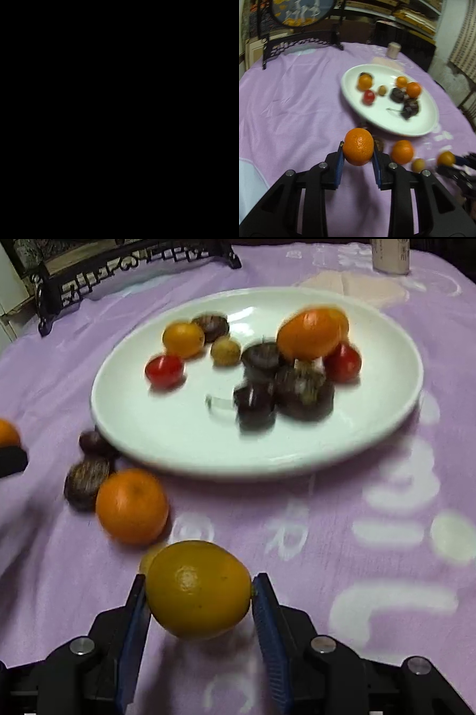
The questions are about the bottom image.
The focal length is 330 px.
A grasp on the yellow-orange citrus at 198,589 requires a jaw opening of about 4 cm.
Of the pair the purple printed cloth at 422,525 and the plate at 154,434, the one farther out is the plate.
